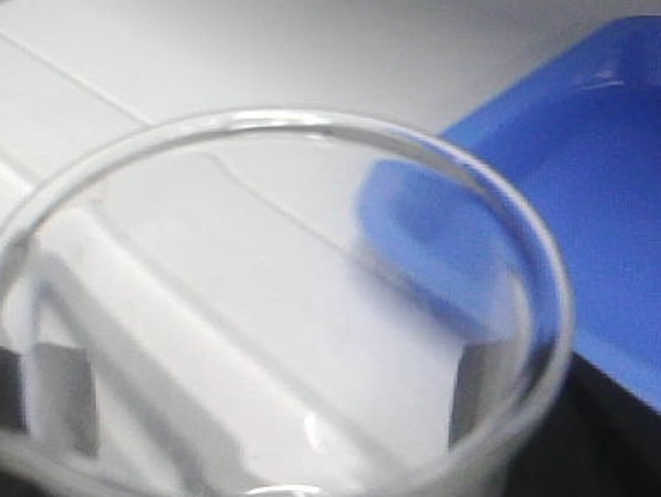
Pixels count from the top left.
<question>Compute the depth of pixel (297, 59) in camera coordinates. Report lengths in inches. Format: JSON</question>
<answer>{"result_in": 17}</answer>
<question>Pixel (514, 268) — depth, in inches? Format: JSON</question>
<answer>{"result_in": 4}</answer>
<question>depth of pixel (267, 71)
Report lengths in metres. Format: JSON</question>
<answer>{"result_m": 0.43}</answer>
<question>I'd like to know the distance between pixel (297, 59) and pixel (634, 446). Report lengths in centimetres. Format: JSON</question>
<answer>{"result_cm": 38}</answer>
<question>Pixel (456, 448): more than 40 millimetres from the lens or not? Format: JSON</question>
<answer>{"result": true}</answer>
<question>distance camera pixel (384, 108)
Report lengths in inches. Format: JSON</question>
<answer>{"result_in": 16}</answer>
